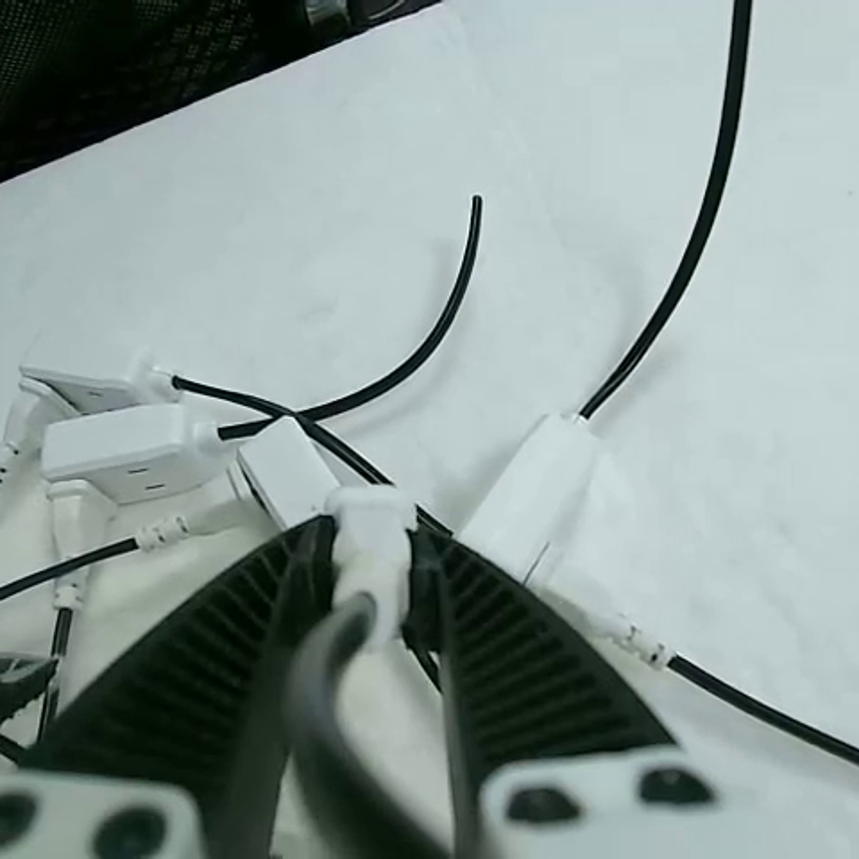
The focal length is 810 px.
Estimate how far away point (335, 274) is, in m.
0.30
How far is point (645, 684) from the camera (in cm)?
20.4
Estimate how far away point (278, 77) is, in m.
0.37
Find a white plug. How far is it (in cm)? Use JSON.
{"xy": [145, 451], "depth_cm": 24.4}
